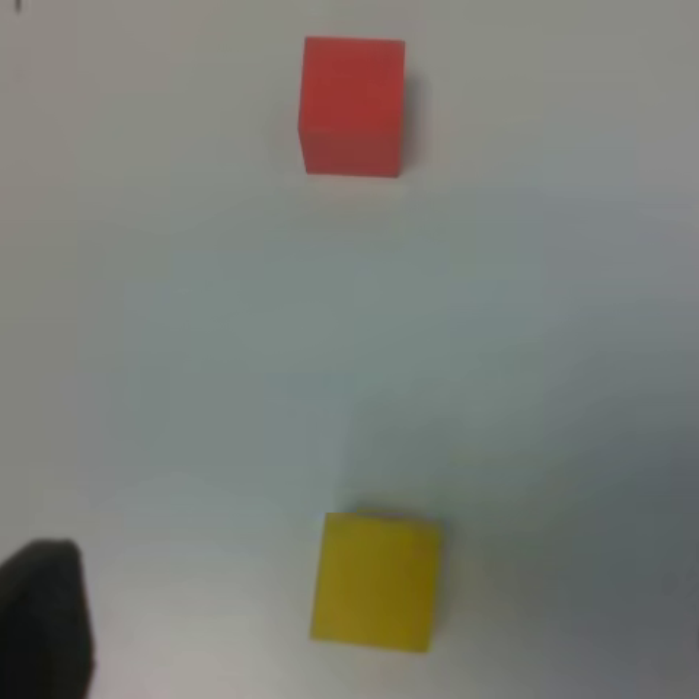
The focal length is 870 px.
Looking at the wrist feed, should the fingers be moved up or down to point at the red block at column 351, row 76? Up
What forward advance puts the fingertips level with the yellow block at column 377, row 568 (centimetres)? No need to be exact. Around 15 centimeters
